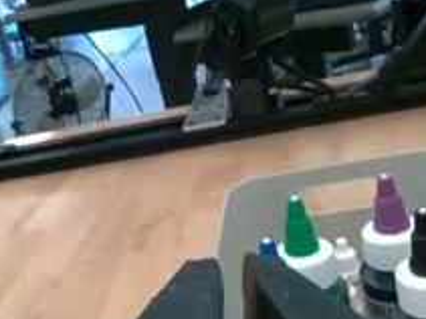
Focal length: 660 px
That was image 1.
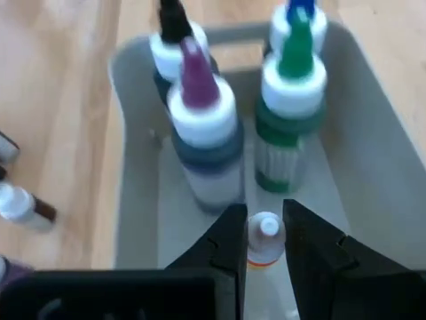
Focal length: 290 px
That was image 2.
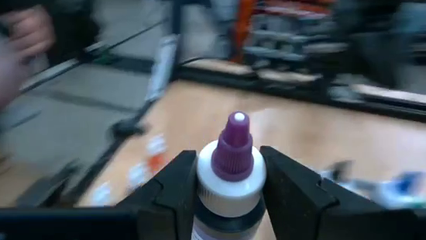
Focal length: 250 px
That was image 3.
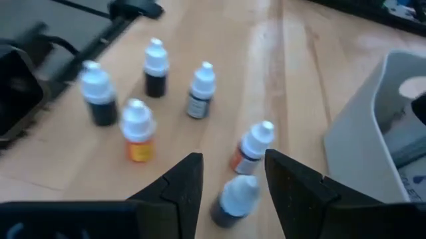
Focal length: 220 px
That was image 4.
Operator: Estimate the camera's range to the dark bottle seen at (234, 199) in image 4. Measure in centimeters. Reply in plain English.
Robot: Seen from the camera, the dark bottle seen at (234, 199) in image 4 lies at a depth of 10.6 cm.
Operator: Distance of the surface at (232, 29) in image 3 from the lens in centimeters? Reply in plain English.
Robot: The camera's distance to the surface at (232, 29) in image 3 comes out to 234.3 cm.
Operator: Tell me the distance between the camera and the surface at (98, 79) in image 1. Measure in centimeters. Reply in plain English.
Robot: The surface at (98, 79) in image 1 has a depth from the camera of 333.6 cm.
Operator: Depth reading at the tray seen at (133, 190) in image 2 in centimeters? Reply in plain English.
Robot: The tray seen at (133, 190) in image 2 is at a depth of 16.5 cm.
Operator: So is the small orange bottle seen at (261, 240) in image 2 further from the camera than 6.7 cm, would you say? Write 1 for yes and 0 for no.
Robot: 1
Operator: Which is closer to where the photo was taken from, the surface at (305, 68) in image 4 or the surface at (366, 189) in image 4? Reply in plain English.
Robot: Comparing the surface at (305, 68) in image 4 with the surface at (366, 189) in image 4, the nearer to the camera is the surface at (366, 189) in image 4.
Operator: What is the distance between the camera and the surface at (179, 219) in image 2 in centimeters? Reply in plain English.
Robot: The surface at (179, 219) in image 2 appears at a camera distance of 19.3 cm.
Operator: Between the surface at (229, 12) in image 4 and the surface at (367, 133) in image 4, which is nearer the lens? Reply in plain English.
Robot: Of the two, the surface at (367, 133) in image 4 and the surface at (229, 12) in image 4, the one nearest the camera is the surface at (367, 133) in image 4.
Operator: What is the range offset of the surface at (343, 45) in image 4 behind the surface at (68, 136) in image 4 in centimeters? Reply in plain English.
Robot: Subtracting the depth of the surface at (68, 136) in image 4 from that of the surface at (343, 45) in image 4 gives 18.5 cm.
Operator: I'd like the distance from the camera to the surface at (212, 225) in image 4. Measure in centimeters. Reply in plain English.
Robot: The distance between the lens and the surface at (212, 225) in image 4 is 12.9 cm.
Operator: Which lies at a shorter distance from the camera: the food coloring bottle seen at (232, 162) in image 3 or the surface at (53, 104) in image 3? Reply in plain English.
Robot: In the comparison between the food coloring bottle seen at (232, 162) in image 3 and the surface at (53, 104) in image 3, the closer to the camera is the food coloring bottle seen at (232, 162) in image 3.
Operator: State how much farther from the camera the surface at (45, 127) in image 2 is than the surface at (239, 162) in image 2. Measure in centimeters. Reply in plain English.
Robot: From the viewpoint, the surface at (45, 127) in image 2 is farther than the surface at (239, 162) in image 2 by approximately 11.0 cm.
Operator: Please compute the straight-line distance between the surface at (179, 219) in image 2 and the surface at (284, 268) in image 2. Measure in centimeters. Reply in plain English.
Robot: Straight-line distance, the surface at (179, 219) in image 2 to the surface at (284, 268) in image 2: 7.3 cm.
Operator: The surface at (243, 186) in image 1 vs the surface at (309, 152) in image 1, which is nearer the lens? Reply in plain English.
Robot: Depth-wise, of the surface at (243, 186) in image 1 and the surface at (309, 152) in image 1, the nearer is the surface at (243, 186) in image 1.
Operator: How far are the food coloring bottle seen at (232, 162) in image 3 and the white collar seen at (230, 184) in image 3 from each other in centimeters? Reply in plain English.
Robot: The food coloring bottle seen at (232, 162) in image 3 and the white collar seen at (230, 184) in image 3 are 0.9 cm apart.
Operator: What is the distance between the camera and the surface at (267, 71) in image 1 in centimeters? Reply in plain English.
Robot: The z-distance from the camera to the surface at (267, 71) in image 1 is 74.7 cm.
